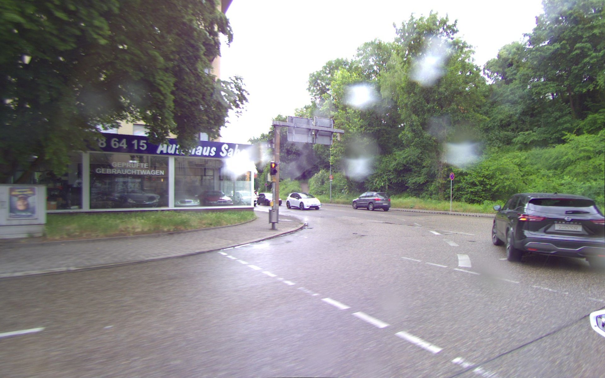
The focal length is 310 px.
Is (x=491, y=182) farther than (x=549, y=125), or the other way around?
(x=549, y=125)

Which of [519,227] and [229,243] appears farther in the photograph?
[229,243]

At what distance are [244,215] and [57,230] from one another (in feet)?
26.2

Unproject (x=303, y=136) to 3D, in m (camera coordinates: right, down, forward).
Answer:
(-0.12, -4.10, 24.02)

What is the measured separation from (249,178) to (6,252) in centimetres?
1330

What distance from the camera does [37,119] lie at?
29.1ft

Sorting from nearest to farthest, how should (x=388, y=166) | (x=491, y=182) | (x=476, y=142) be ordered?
(x=491, y=182) → (x=388, y=166) → (x=476, y=142)

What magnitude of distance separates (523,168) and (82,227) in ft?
108

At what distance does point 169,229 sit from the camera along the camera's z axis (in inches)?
428

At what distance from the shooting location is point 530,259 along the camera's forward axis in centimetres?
639

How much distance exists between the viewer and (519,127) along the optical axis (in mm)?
37504

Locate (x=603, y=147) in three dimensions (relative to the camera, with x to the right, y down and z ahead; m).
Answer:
(22.55, -3.16, 23.39)

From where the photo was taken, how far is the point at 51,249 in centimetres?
776

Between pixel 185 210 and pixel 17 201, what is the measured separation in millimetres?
6787

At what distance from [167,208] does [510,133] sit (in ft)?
125

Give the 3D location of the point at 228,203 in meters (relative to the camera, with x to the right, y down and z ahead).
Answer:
(-4.77, 0.74, 19.39)

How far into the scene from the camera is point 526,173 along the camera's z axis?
27.8m

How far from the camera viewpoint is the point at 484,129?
41.6 m

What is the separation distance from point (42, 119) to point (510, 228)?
1414 cm

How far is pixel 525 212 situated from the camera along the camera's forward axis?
662 centimetres

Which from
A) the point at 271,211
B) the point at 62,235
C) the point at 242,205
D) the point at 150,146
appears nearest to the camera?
the point at 62,235

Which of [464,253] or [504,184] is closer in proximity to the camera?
[464,253]

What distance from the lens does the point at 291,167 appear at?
68.2 metres
